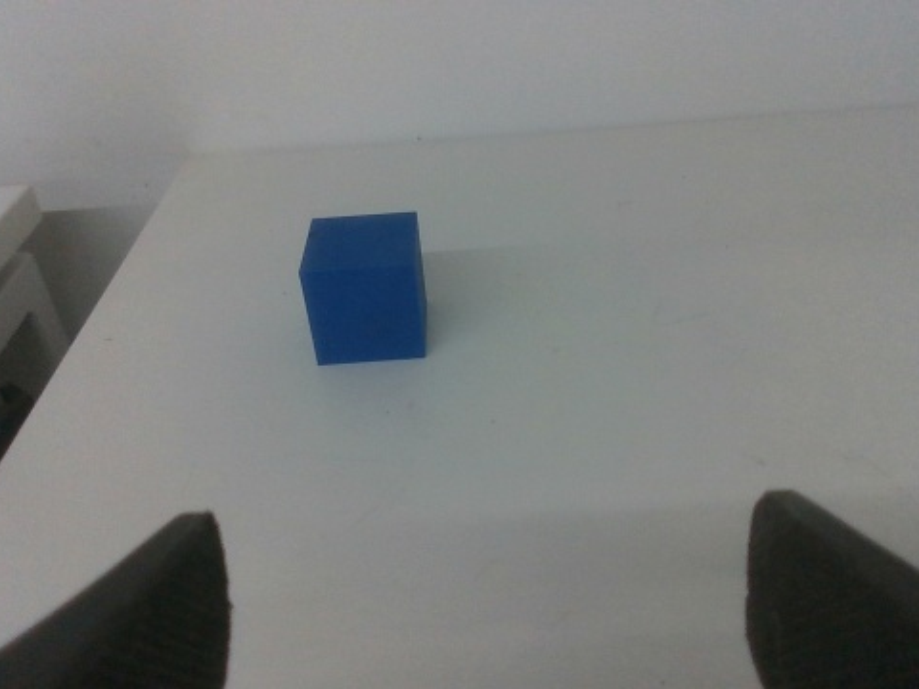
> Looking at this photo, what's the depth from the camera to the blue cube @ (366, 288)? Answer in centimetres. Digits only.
37.2
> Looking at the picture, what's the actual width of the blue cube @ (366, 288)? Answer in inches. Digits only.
2.1
